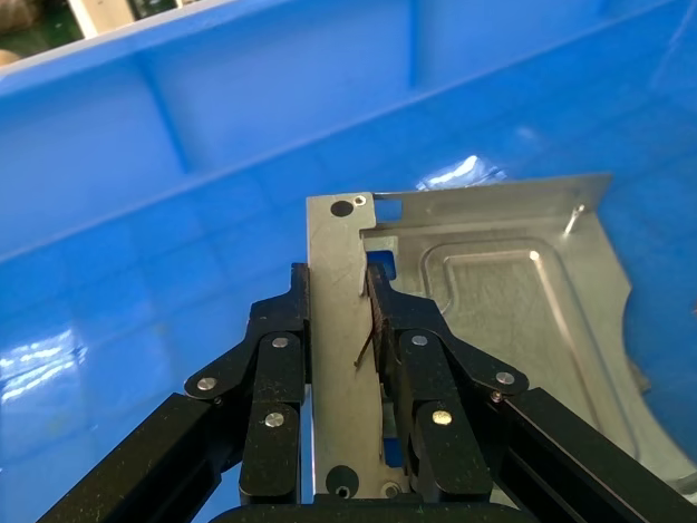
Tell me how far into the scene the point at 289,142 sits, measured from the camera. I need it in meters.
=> 0.277m
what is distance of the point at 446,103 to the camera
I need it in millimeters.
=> 295mm
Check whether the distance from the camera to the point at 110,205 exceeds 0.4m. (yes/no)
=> No
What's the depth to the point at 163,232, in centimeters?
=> 25.1cm
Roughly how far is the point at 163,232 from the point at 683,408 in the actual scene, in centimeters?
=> 24.4cm
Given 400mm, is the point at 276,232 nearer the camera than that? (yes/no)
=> Yes
